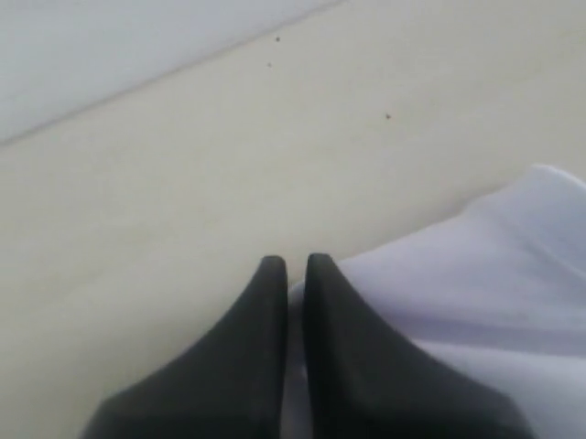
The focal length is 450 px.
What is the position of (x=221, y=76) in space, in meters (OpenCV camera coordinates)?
(-0.026, -0.046, 0.168)

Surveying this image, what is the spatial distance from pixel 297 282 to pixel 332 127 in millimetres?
66

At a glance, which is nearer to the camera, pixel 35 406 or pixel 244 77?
pixel 35 406

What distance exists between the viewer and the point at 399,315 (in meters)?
0.127

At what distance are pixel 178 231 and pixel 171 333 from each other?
0.031 metres

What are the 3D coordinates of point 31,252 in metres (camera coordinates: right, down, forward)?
(-0.083, 0.017, 0.145)

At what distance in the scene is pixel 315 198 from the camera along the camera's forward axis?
14.1 centimetres

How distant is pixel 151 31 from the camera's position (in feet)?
0.518

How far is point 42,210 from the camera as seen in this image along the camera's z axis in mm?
151

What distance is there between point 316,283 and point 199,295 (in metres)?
0.046

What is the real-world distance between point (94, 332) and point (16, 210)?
0.053m

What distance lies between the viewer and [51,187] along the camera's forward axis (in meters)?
0.155

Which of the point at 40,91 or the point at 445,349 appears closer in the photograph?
the point at 445,349

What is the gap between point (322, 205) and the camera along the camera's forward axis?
0.140 m

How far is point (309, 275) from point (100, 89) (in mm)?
113

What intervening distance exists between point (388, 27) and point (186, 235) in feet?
0.348

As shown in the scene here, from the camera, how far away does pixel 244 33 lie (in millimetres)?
173

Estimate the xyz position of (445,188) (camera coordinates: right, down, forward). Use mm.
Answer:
(48, -3, 139)

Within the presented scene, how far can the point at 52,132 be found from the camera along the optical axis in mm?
164

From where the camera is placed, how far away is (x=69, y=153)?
16.0cm
